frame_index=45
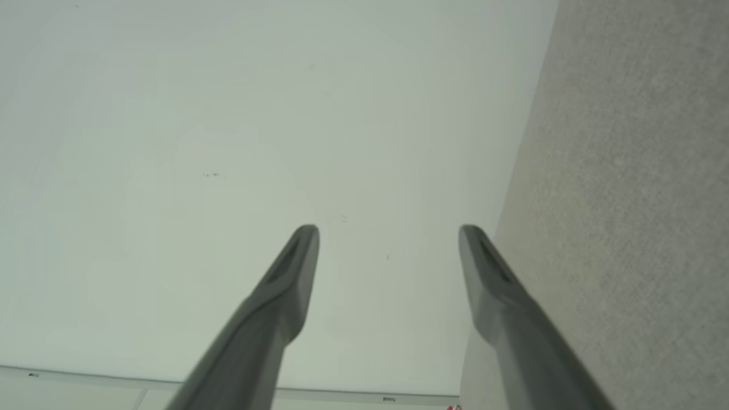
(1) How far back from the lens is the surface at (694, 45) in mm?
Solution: 154
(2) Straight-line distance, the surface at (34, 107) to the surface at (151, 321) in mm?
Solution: 614
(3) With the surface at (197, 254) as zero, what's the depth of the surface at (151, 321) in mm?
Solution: 170
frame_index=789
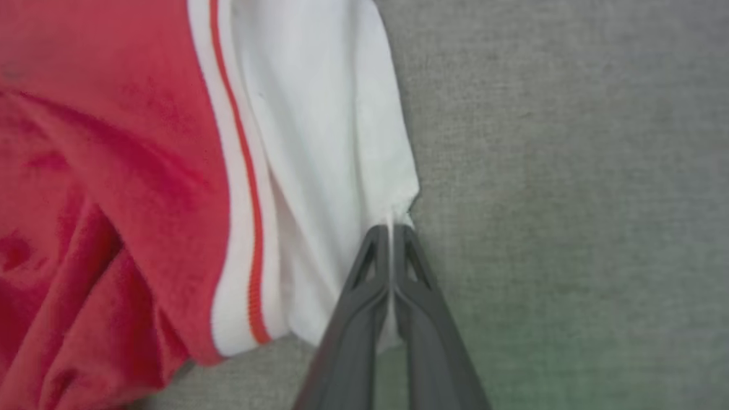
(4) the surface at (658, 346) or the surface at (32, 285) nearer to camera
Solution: surface at (658, 346)
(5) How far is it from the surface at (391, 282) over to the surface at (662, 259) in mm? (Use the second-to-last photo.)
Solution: 685
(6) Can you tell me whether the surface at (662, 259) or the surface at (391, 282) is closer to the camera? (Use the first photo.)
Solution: surface at (662, 259)
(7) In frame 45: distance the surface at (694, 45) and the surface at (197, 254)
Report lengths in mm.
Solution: 890
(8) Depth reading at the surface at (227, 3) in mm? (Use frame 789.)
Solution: 105
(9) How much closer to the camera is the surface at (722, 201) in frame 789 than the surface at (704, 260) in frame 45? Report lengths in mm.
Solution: 58
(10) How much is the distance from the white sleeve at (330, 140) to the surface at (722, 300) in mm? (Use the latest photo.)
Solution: 113
